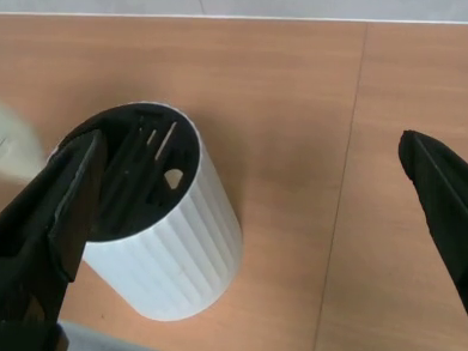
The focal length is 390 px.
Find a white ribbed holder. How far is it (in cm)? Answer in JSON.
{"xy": [169, 266], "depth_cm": 34.6}
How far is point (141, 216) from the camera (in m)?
0.315
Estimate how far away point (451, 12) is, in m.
0.622
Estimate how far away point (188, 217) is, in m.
0.336
